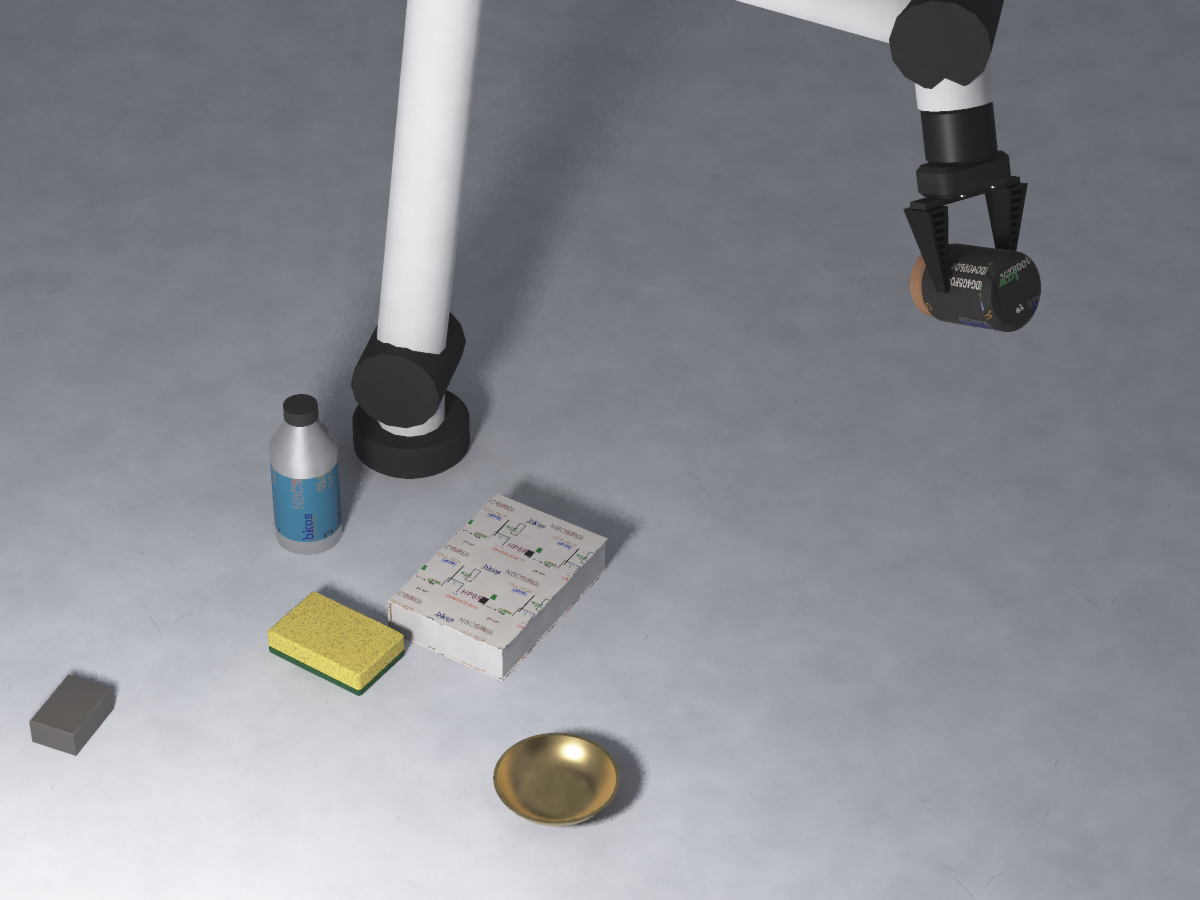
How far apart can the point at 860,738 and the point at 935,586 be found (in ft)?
0.680

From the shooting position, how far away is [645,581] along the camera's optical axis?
95.81 inches

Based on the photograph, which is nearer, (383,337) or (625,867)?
(625,867)

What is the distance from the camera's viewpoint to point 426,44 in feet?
7.437

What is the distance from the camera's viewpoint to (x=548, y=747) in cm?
224.9

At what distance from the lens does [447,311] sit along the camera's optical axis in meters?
2.469

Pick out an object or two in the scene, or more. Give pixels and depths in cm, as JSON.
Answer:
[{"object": "book", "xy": [498, 586], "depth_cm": 237.2}, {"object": "jar", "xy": [980, 288], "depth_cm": 226.7}]

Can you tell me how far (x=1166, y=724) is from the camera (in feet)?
7.554

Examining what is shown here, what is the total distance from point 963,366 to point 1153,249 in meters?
0.299

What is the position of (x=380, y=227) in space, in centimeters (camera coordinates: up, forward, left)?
(23.1, 286.0, 22.8)

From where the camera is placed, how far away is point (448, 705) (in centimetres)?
230.8

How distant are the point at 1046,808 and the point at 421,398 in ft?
2.202

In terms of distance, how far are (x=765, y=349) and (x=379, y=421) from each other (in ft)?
1.330

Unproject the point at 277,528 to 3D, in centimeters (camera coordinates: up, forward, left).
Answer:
(-7.0, 245.5, 28.7)

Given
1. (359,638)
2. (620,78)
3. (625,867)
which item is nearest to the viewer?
(625,867)

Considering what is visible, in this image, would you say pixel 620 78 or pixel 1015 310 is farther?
pixel 620 78

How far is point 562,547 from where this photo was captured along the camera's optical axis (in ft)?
7.918

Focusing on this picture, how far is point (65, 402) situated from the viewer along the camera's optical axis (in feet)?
8.603
